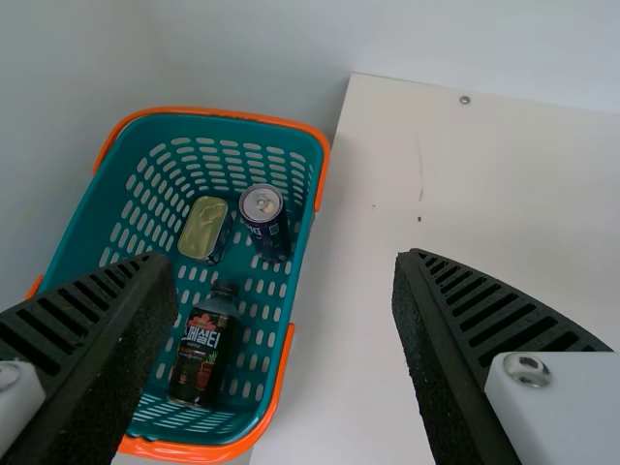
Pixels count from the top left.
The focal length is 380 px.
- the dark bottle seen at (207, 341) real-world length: 0.157 meters
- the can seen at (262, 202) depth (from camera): 0.468 meters
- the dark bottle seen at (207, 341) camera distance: 0.480 meters
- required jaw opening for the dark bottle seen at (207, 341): 0.065 meters
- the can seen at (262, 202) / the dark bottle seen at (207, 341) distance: 0.190 meters
